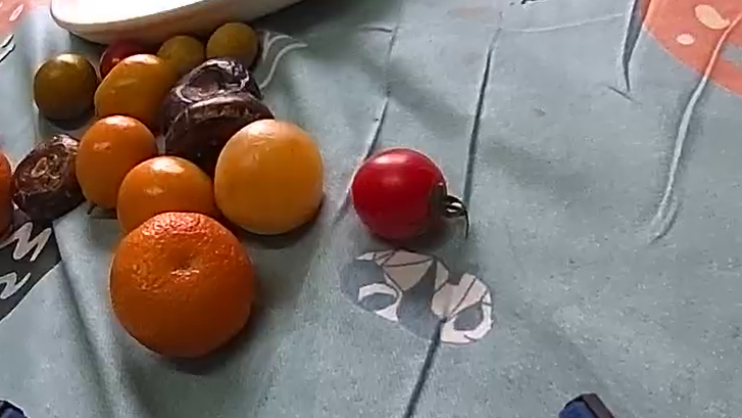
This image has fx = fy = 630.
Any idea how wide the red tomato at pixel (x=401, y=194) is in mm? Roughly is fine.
30mm

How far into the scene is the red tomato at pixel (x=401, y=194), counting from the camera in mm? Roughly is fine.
192mm

